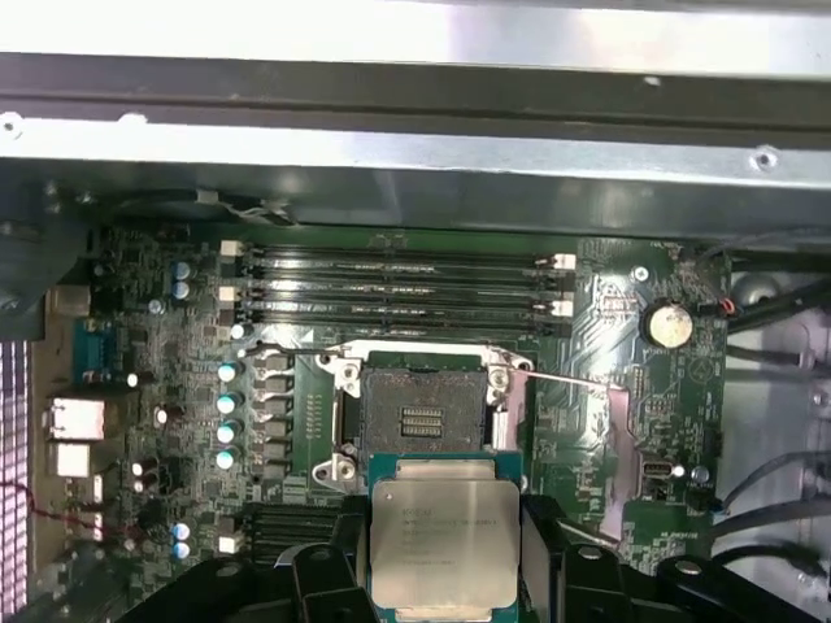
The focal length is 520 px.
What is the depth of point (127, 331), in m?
0.248
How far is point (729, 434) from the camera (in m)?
0.260
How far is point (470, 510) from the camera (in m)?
0.148
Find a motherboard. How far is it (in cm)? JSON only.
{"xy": [281, 357], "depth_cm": 24.1}
